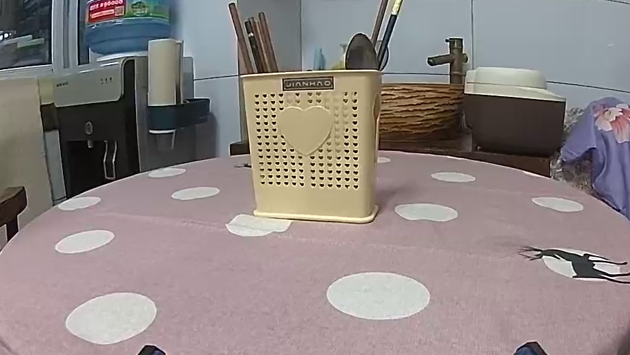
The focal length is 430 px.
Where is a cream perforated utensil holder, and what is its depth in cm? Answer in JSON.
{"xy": [310, 122], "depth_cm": 41.7}
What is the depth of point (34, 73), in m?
0.949
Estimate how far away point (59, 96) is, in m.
0.965
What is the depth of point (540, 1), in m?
1.100
